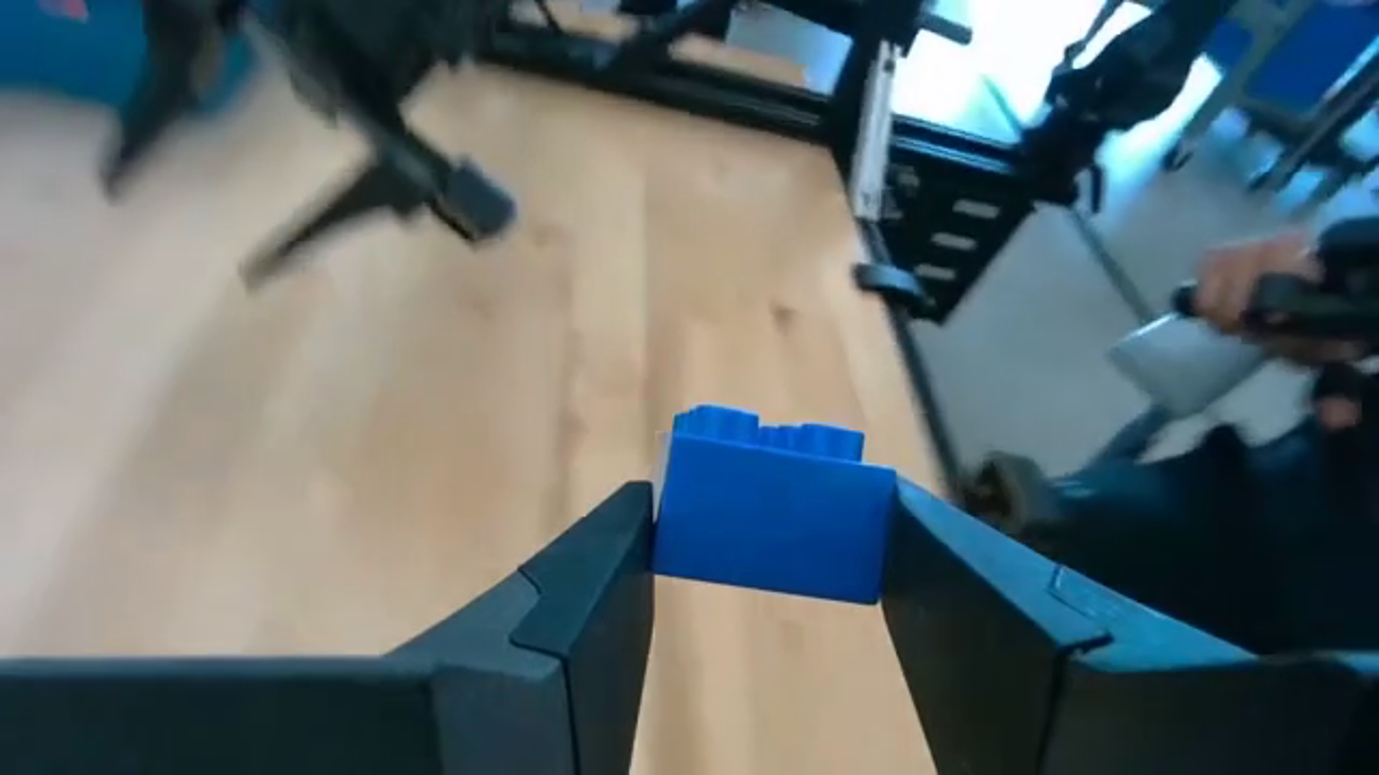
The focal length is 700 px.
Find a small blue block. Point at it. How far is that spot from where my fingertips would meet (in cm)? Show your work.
Where the fingertips would meet: at (760, 516), depth: about 11.0 cm
Small blue block: at (772, 515), depth: about 9.9 cm
Forward = object depth - fingertip depth = 9.9 - 11.0 = -1.1 cm
Right of the fingertips: about 0.1 cm
Down from the fingertips: about -0.2 cm
Total distance = sqrt(forward^2 + right^2 + down^2) = sqrt((-1.1)^2 + 0.1^2 + (-0.2)^2) = 1.1 cm
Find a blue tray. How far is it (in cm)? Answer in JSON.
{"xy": [70, 39], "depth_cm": 39.6}
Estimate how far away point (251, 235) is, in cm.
40.4
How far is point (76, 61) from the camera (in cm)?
40.5
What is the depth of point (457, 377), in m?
0.377
